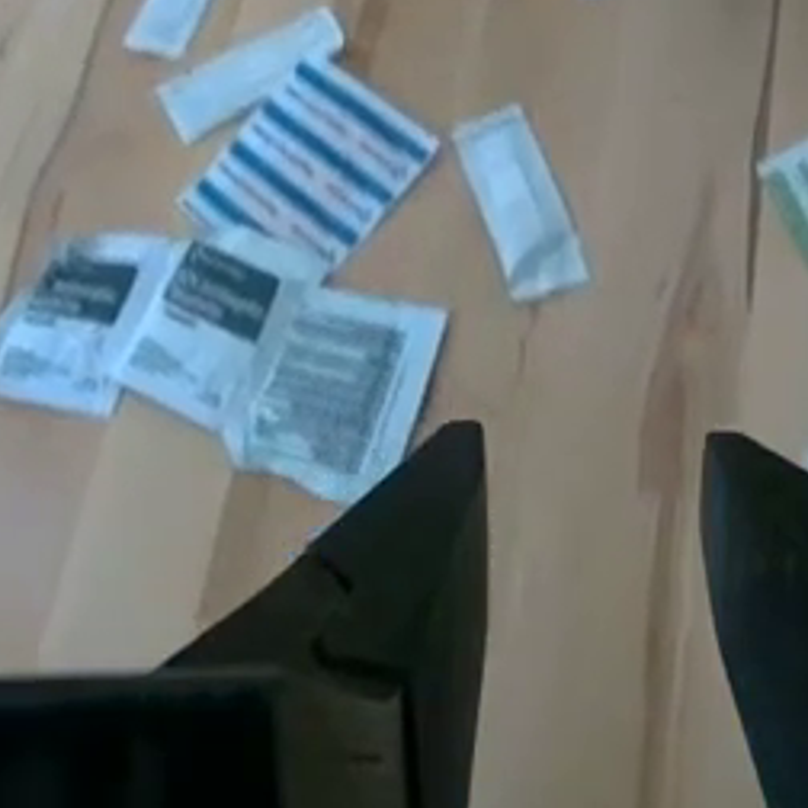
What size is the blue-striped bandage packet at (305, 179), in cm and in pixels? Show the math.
Real size ≈ 5.3 cm
Edges: (260, 232), (378, 96)
Apparent size = √((378 − 260)² + (232 − 96)²) = 180 px
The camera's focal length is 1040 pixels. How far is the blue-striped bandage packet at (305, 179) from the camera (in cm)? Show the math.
Depth = focal length × real size ÷ apparent size = 1040 × 5.3 ÷ 180 = 30.6 cm
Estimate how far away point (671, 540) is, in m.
0.242
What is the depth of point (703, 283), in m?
0.264
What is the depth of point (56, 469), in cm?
29.3
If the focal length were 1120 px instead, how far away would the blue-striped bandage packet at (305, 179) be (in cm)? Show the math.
Depth = focal length × real size ÷ apparent size = 1120 × 5.3 ÷ 180 = 33.0 cm
